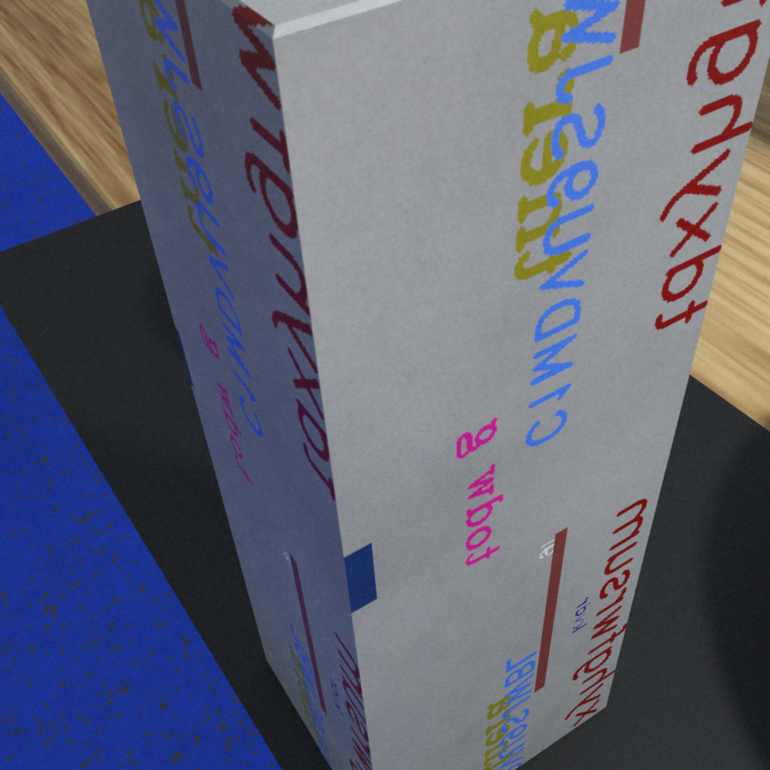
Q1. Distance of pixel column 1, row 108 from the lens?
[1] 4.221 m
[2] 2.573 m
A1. [2]

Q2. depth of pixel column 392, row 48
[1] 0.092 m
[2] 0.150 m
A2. [1]

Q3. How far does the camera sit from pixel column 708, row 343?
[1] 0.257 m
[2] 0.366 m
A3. [2]

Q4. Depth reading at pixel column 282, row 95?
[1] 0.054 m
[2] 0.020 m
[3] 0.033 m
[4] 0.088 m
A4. [4]

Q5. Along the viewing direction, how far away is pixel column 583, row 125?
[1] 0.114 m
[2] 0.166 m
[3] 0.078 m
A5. [1]

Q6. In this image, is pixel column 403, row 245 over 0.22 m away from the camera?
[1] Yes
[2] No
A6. [2]

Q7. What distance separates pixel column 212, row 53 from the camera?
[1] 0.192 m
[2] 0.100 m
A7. [2]

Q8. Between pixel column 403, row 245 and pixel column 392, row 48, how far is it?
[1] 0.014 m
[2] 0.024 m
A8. [2]

